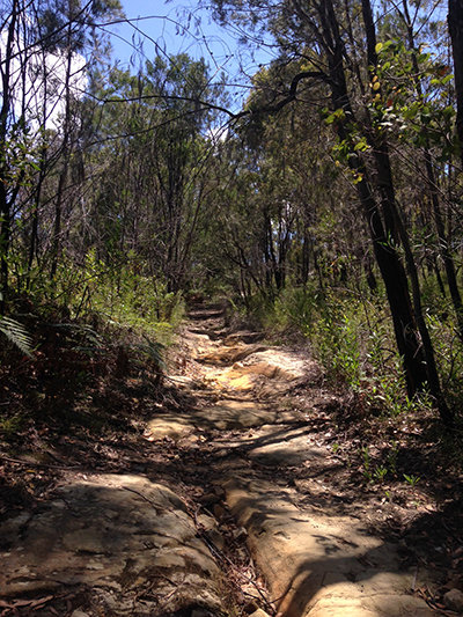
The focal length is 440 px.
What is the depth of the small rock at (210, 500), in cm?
339.3
